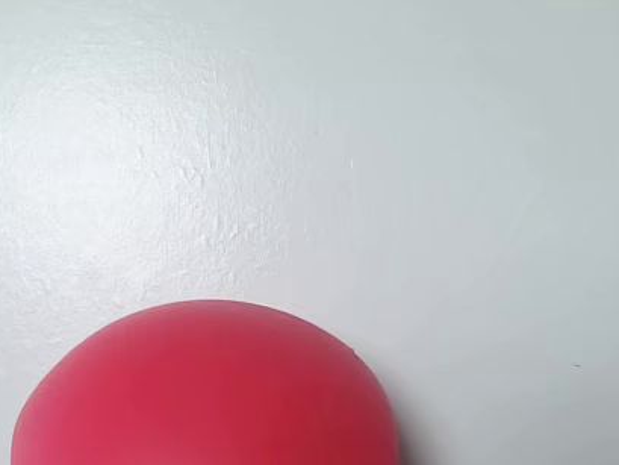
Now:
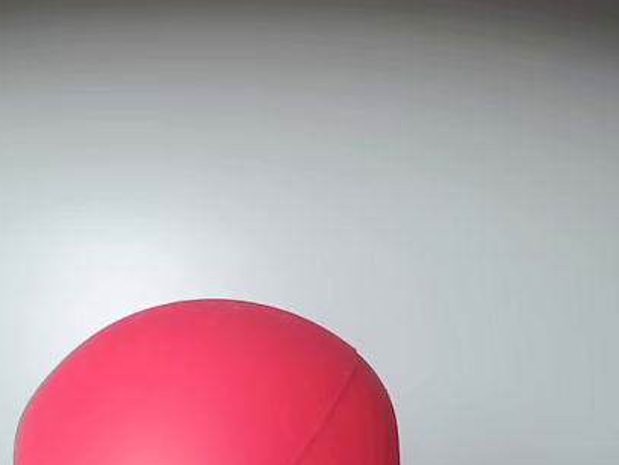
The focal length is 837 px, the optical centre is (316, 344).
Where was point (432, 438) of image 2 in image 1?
[557, 243]
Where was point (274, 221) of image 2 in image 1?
out of view
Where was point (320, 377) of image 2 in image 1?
moved
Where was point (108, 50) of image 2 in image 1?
out of view
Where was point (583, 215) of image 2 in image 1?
out of view
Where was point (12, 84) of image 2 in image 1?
out of view
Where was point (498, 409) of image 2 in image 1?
out of view
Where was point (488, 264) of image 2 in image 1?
out of view
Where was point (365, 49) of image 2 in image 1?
out of view
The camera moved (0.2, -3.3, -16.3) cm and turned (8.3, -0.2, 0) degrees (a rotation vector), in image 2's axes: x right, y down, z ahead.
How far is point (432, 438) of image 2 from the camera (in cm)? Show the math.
Match in image 1: (557, 243)
Lens distortion: too large to triangulate
Estimated depth: about 31.4 cm
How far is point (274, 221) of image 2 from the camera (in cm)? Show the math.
Match in image 1: out of view, so can't triangulate
Estimated depth: about 32.8 cm
